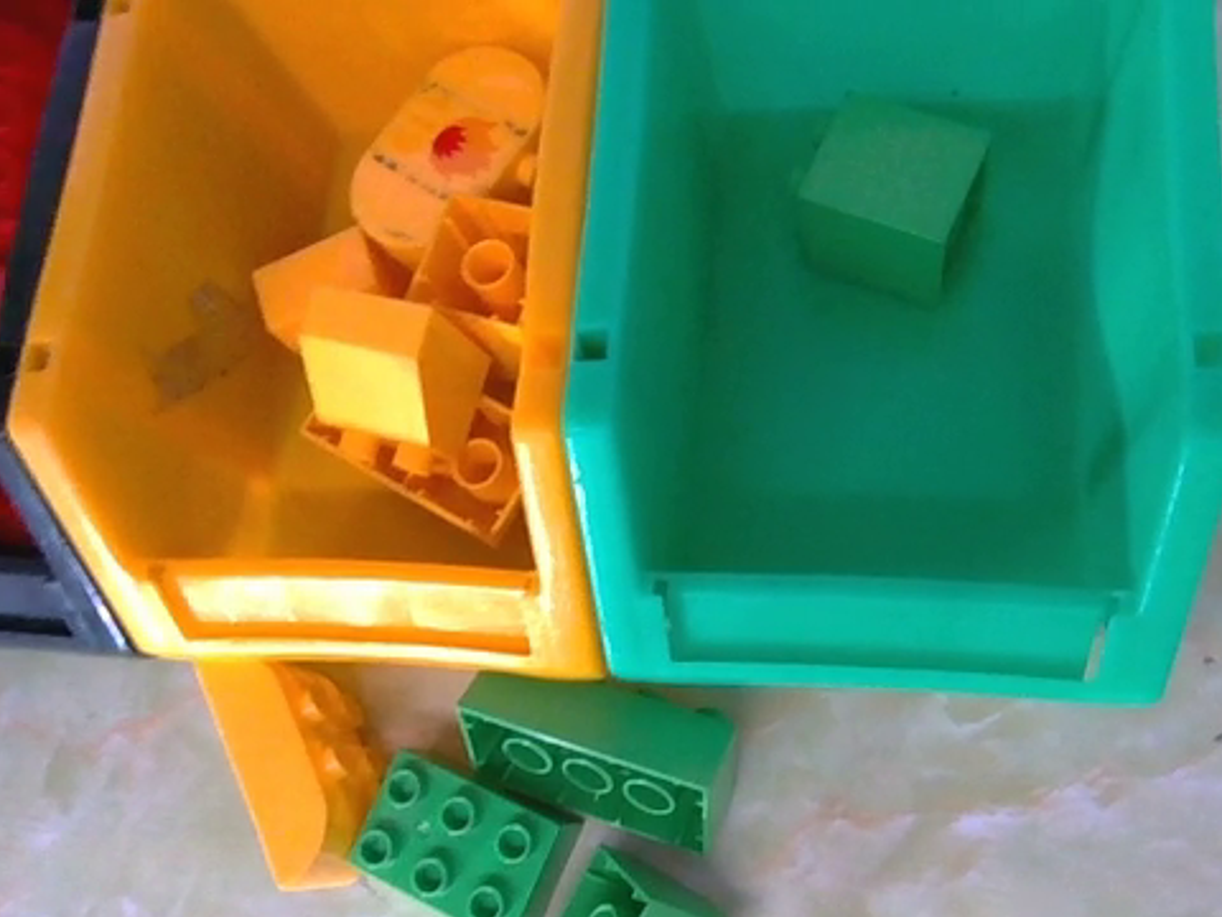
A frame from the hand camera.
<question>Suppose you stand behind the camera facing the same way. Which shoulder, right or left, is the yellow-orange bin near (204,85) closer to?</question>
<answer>left</answer>
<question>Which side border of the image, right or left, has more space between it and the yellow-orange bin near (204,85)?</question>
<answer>right</answer>
